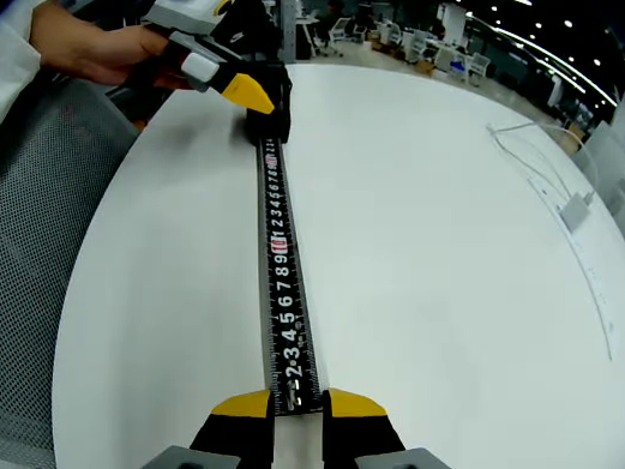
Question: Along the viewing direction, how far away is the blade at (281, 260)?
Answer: The camera is separated from the blade at (281, 260) by 15 cm.

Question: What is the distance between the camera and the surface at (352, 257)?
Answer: The camera is separated from the surface at (352, 257) by 17 cm.

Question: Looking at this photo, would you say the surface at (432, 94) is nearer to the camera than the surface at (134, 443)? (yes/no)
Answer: no

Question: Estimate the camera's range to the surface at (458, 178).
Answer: The z-distance from the camera to the surface at (458, 178) is 25 cm.

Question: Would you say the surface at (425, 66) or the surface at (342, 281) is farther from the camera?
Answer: Checking the surface at (425, 66) against the surface at (342, 281), the farther from the camera turns out to be the surface at (425, 66).

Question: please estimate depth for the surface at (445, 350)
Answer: The photo places the surface at (445, 350) at a depth of 13 cm.

